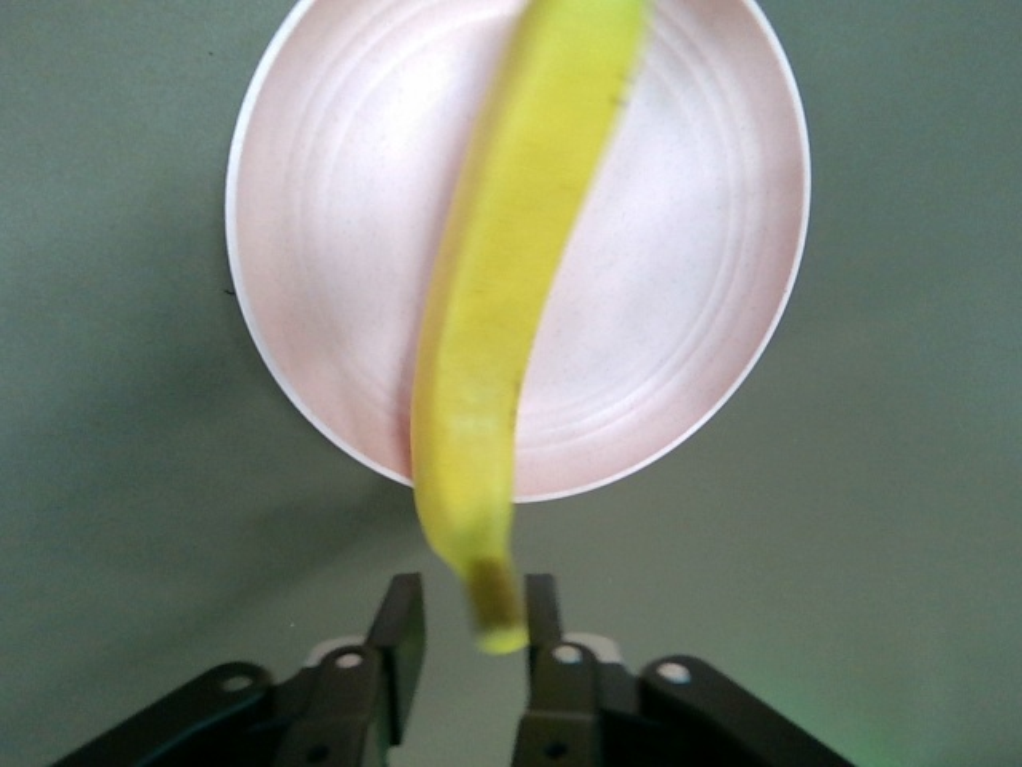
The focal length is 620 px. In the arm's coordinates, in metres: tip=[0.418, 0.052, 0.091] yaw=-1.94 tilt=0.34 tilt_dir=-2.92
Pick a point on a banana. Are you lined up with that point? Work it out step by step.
Banana: pixel (511, 321)
Where the gripper would land: (474, 611)
Offset right in the image ≈ 0.019 m
Offset up in the image ≈ 0.066 m
Image right, in the arm's axes = (cos(yaw), sin(yaw)) = (cos(-1.94), sin(-1.94)) = (-0.361, -0.933)
Image up, in the arm's axes = (-sin(yaw), cos(yaw)) = (0.933, -0.361)
Move = offset right × image right + offset up × image up = 0.019 × (-0.361, -0.933) + 0.066 × (0.933, -0.361) = (0.055, -0.042) m
Target = tip + move = (0.418, 0.052) + (0.055, -0.042) = (0.473, 0.010) m
Distance to move = √(0.055² + (-0.042)²) = 0.069 m
Lined up (within 0.02 m)? 0.069 ≥ 0.02, so no
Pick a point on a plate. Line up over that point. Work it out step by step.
Plate: pixel (687, 272)
Where the gripper would land: (474, 611)
Offset right in the image ≈ 0.098 m
Offset up in the image ≈ 0.066 m
Image right, in the arm's axes = (cos(yaw), sin(yaw)) = (cos(-1.94), sin(-1.94)) = (-0.361, -0.933)
Image up, in the arm's axes = (-sin(yaw), cos(yaw)) = (0.933, -0.361)
Move = offset right × image right + offset up × image up = 0.098 × (-0.361, -0.933) + 0.066 × (0.933, -0.361) = (0.026, -0.115) m
Target = tip + move = (0.418, 0.052) + (0.026, -0.115) = (0.444, -0.063) m
Distance to move = √(0.026² + (-0.115)²) = 0.118 m
Lined up already (within 0.02 m)? 0.118 ≥ 0.02, so no
